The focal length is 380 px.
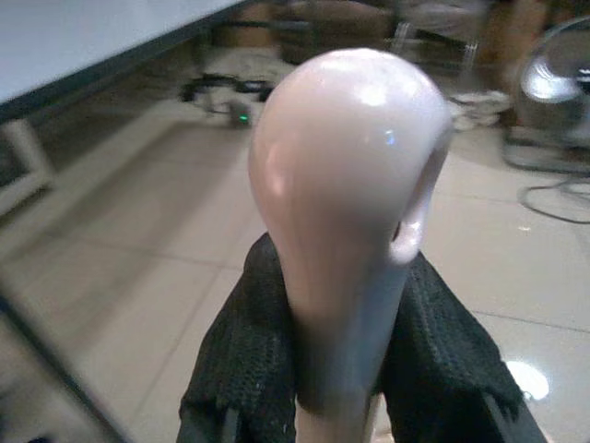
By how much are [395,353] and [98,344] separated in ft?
3.146

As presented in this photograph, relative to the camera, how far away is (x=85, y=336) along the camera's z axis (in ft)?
2.871

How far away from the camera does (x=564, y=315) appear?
34.56 inches

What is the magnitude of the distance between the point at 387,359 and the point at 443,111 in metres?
0.049

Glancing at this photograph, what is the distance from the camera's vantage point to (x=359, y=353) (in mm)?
66

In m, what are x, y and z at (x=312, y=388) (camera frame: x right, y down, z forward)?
(0.002, 0.031, 0.071)

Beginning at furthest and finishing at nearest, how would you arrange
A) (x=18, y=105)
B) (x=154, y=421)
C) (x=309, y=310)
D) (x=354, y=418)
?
(x=154, y=421), (x=18, y=105), (x=354, y=418), (x=309, y=310)

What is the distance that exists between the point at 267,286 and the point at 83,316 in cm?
101.7

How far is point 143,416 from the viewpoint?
0.754 m

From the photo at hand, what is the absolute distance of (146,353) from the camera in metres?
0.843

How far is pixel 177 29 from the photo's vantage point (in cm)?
62.2

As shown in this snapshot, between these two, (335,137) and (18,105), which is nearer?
(335,137)

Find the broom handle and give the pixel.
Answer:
[345,204]

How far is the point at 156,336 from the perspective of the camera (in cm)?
87.1

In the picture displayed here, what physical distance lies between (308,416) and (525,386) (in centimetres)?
87.9

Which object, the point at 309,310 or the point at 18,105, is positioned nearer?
the point at 309,310

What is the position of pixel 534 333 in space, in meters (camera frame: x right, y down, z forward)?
(0.532, 0.252, 0.848)

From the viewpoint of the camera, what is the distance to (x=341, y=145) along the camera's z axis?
0.069m
